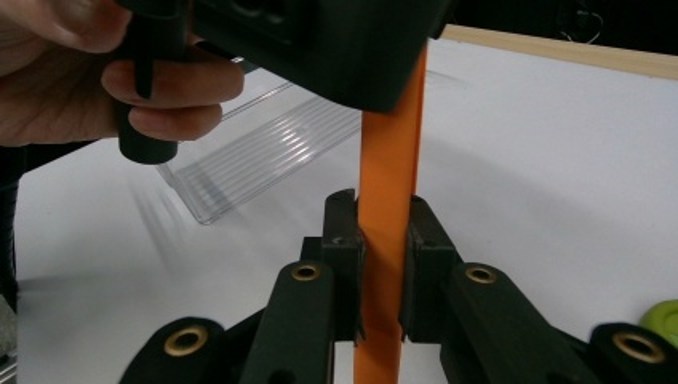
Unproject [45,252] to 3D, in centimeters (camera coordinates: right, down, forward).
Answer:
(-24.4, 5.0, 28.7)

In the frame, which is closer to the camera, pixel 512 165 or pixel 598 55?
pixel 512 165

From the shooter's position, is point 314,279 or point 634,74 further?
point 634,74

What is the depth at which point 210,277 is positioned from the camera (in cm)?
23.2

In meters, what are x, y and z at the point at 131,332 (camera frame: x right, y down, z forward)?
(-0.128, 0.086, 0.212)

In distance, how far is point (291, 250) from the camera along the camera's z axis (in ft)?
0.773

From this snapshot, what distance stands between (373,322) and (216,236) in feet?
0.652

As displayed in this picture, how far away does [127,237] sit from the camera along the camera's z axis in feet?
0.916

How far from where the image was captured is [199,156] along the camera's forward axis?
1.117ft

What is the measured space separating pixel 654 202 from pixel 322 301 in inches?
9.56

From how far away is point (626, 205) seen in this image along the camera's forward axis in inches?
8.23

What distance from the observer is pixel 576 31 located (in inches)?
52.63

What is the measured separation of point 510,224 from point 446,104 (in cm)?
15.6

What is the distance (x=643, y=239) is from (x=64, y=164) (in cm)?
53.0

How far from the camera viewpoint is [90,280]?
252mm

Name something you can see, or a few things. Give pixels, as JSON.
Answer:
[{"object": "case", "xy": [390, 160]}]

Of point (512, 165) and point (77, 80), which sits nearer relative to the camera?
point (77, 80)

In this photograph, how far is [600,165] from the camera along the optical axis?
0.237 m
